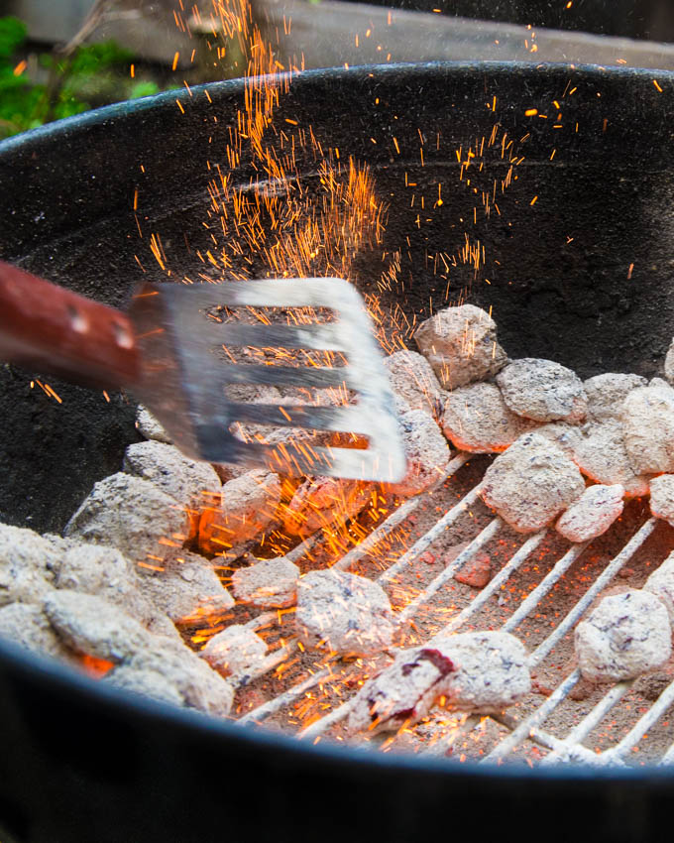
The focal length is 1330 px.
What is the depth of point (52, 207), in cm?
64.0
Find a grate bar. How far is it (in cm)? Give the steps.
Position in the image: (594, 591)
Edges: (530, 664), (653, 518)
Span in pixels = sqrt((653 - 530)^2 + (664 - 518)^2) = 191 px
Actual span ≈ 9.1 cm
Depth = focal length * actual span / span in pixels = 1330 * 9.1 / 191 = 63.4 cm
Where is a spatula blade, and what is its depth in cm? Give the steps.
Position in the image: (208, 373)
Edges: (133, 323), (396, 422)
Span in pixels = sqrt((396 - 133)^2 + (422 - 323)^2) = 281 px
Actual span ≈ 12.3 cm
Depth = focal length * actual span / span in pixels = 1330 * 12.3 / 281 = 58.2 cm
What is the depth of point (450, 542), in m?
0.701
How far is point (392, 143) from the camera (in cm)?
73.5
